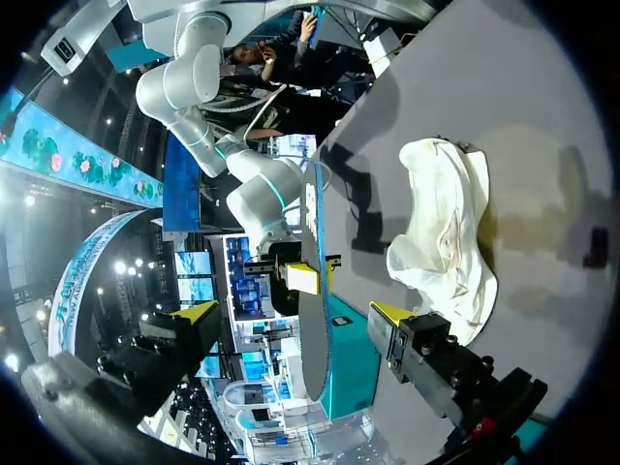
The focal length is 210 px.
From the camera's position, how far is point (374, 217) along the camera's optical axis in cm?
47.8

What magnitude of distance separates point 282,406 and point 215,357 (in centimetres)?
292.6

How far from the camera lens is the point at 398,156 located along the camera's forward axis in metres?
0.367

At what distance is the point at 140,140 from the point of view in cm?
410.2

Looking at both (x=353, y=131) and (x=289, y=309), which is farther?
(x=353, y=131)

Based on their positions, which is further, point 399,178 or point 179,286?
point 179,286

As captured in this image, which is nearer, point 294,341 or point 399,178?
point 399,178

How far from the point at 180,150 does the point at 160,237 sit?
470.4 centimetres

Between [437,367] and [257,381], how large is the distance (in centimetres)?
643.6

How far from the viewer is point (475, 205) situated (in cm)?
17.8

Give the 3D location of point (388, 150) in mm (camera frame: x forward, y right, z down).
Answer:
(393, 186, -176)

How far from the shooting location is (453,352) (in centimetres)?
5.0

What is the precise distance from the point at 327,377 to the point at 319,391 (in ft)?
0.098

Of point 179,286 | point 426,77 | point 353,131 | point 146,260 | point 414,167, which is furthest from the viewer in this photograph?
point 179,286

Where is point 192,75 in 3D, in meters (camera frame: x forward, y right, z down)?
(0.257, -0.207, -0.293)

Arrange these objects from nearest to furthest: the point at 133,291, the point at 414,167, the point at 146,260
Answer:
the point at 414,167, the point at 133,291, the point at 146,260

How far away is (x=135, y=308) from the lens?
3950mm

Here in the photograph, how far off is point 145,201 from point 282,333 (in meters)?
5.602

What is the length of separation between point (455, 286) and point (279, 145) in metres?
2.707

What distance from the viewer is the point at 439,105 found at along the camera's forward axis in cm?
23.2

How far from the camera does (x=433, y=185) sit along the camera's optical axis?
7.47 inches

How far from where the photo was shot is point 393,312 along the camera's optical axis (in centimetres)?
8.7

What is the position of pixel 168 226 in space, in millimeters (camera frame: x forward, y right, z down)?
(1957, -1521, -62)
